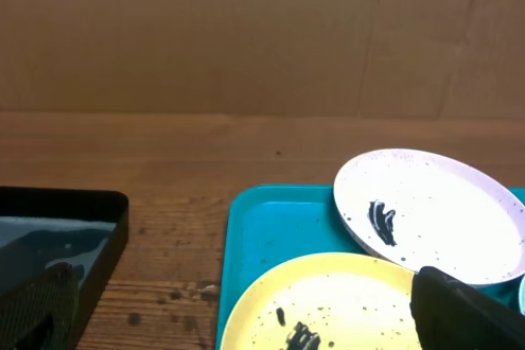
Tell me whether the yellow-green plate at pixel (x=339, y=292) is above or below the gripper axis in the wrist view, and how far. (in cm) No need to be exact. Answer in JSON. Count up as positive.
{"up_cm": -15}
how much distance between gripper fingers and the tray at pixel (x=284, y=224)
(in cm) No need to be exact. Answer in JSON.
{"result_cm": 27}
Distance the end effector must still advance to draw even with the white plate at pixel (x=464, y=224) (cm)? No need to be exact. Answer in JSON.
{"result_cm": 21}
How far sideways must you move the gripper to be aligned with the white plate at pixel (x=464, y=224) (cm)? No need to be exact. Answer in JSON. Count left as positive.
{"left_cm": -22}
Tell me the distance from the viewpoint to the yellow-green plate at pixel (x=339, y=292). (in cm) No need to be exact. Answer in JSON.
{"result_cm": 28}
